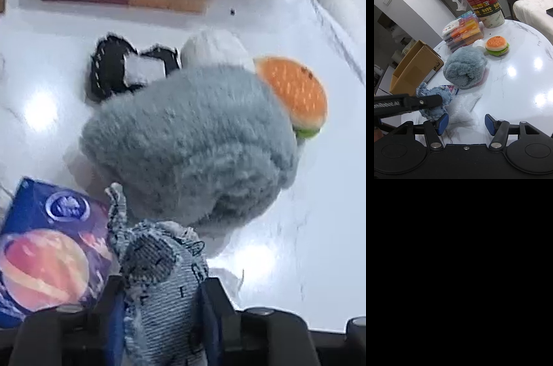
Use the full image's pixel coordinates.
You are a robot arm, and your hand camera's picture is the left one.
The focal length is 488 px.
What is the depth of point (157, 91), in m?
0.220
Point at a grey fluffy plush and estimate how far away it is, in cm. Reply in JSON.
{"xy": [191, 145], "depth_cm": 19.7}
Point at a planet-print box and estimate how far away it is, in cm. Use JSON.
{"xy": [41, 253], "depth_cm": 20.1}
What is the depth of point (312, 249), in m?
0.277
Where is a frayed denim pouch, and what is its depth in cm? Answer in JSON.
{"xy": [165, 293], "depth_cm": 13.6}
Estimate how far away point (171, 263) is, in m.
0.137
